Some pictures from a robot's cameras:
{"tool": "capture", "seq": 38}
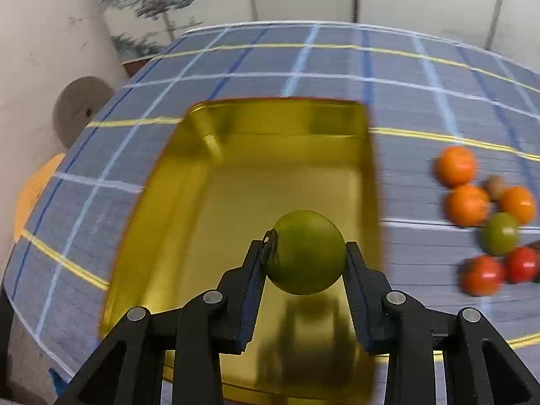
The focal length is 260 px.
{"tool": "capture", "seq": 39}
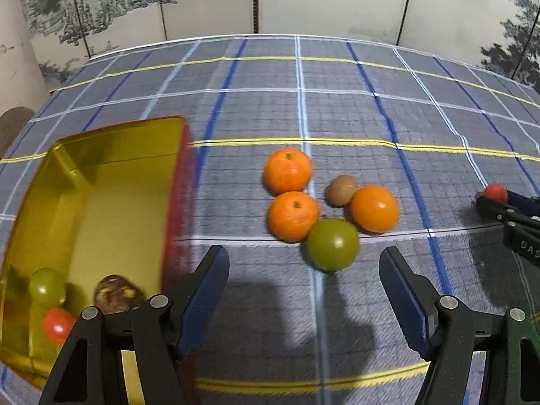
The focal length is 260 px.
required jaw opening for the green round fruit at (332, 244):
3.7 centimetres.
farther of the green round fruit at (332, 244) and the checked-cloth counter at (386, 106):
The checked-cloth counter.
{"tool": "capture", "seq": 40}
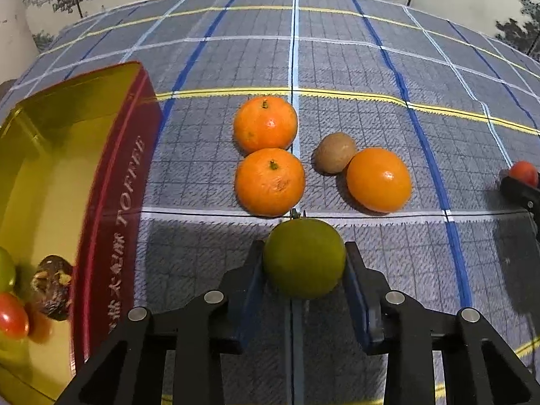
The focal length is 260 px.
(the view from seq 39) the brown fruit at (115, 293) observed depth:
12.7 centimetres.
